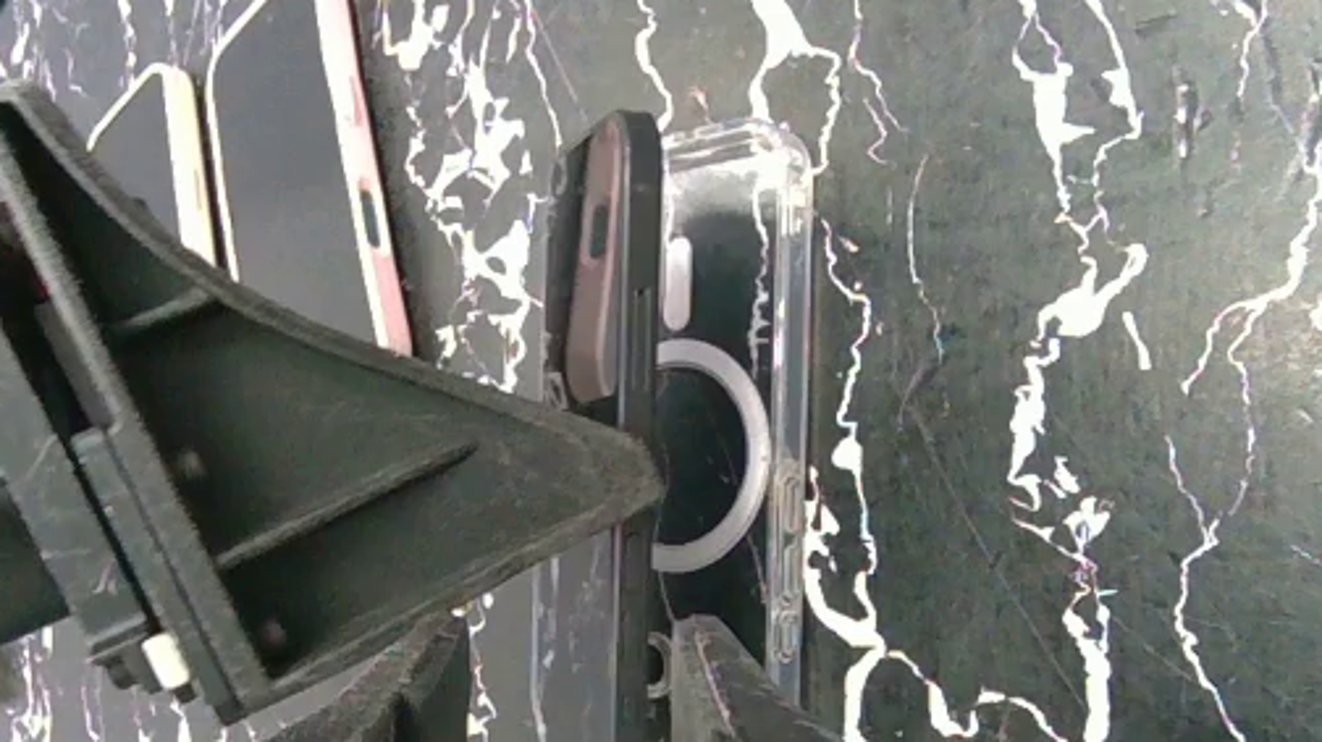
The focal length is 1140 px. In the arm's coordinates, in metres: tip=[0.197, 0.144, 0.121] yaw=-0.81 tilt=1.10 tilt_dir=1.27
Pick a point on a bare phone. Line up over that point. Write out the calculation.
Bare phone: at (145, 142)
Going straight down, the gripper lands at: (957, 599)
Error right in the image ≈ -0.328 m
Error up in the image ≈ 0.166 m
Image right, in the arm's axes = (cos(yaw), sin(yaw)) = (cos(-0.81), sin(-0.81)) = (0.689, -0.724)
Image up, in the arm's axes = (-sin(yaw), cos(yaw)) = (0.724, 0.689)
Move = error right × image right + error up × image up = -0.328 × (0.689, -0.724) + 0.166 × (0.724, 0.689) = (-0.106, 0.352) m
New position = tip + move = (0.197, 0.144) + (-0.106, 0.352) = (0.091, 0.496) m
Distance to move = √((-0.106)² + 0.352²) = 0.368 m
Lined up already (within 0.02 m)? 0.368 ≥ 0.02, so no
